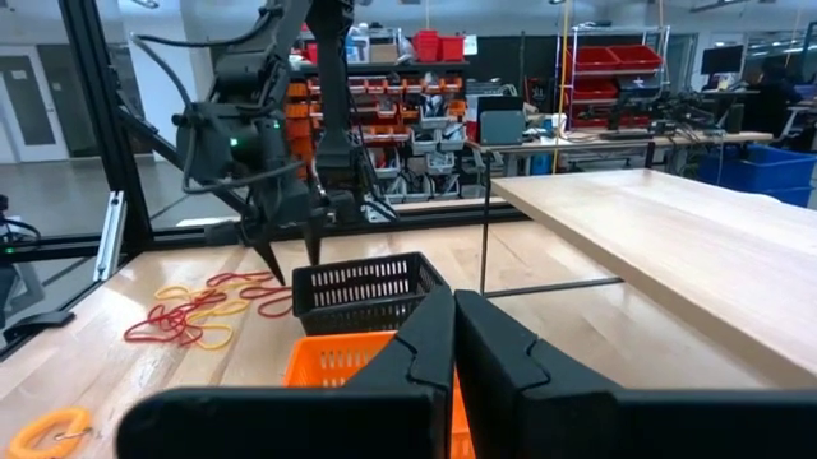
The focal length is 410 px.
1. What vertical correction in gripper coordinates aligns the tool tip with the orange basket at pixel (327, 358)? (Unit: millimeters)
161 down
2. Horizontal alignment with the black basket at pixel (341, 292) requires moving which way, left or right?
left
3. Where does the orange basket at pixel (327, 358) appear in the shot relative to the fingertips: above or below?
below
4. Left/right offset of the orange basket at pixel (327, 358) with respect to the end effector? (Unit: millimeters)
80 left
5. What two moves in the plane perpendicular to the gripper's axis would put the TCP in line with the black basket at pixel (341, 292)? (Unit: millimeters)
95 left; 187 down
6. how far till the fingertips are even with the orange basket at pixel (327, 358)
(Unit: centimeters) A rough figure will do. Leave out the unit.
18
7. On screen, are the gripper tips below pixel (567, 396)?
no
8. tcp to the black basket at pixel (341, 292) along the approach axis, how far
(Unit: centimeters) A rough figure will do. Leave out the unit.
34
